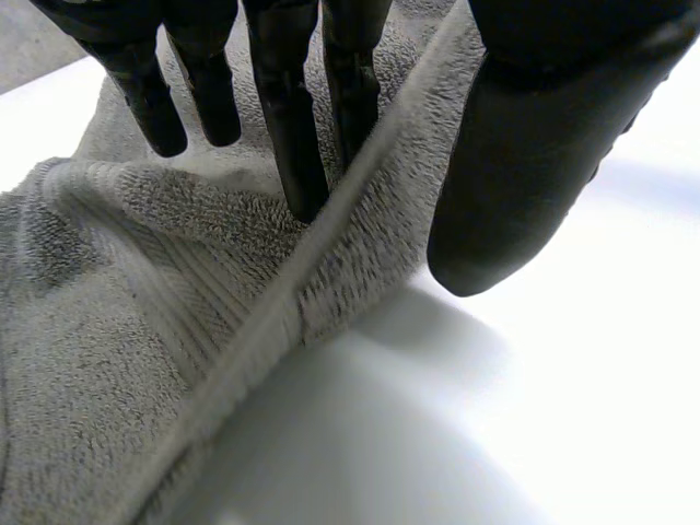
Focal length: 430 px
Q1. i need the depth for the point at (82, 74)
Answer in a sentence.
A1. Looking through the camera, the point at (82, 74) is about 55.0 cm away.

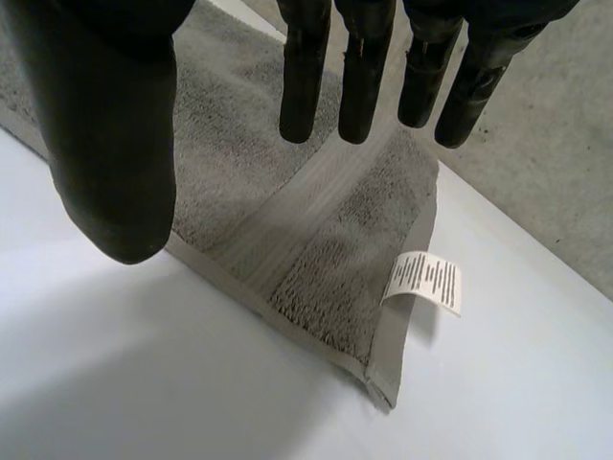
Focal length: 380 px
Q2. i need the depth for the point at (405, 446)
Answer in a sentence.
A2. Looking through the camera, the point at (405, 446) is about 22.1 cm away.

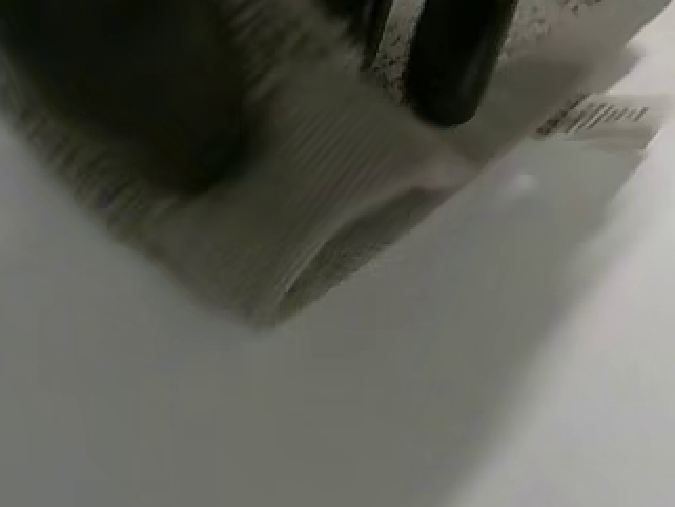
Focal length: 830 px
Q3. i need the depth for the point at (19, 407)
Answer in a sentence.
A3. Looking through the camera, the point at (19, 407) is about 18.4 cm away.

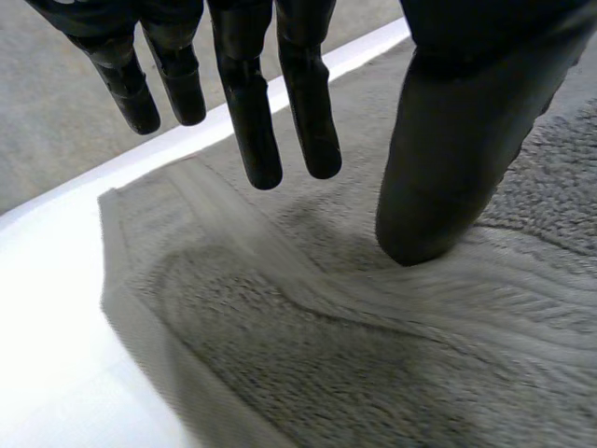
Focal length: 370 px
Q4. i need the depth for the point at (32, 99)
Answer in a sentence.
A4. Looking through the camera, the point at (32, 99) is about 55.1 cm away.

